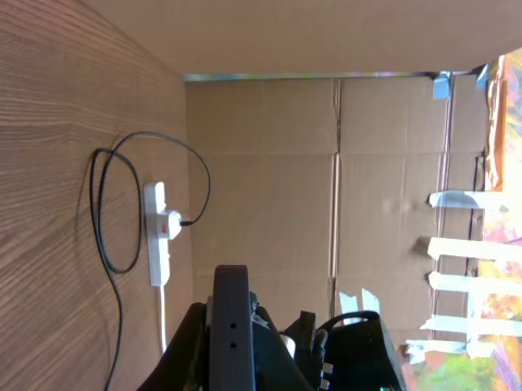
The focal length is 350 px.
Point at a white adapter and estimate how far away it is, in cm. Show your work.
Pixel: (163, 221)
Opposite edges: (159, 181), (168, 279)
Span in pixels = √((168 − 159)² + (279 − 181)²) = 98 px
Actual span ≈ 20.5 cm
Depth = focal length × actual span ÷ span in pixels = 350 × 20.5 ÷ 98 = 73.2 cm
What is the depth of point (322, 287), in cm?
109.6
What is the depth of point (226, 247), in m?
1.096
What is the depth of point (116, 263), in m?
0.541
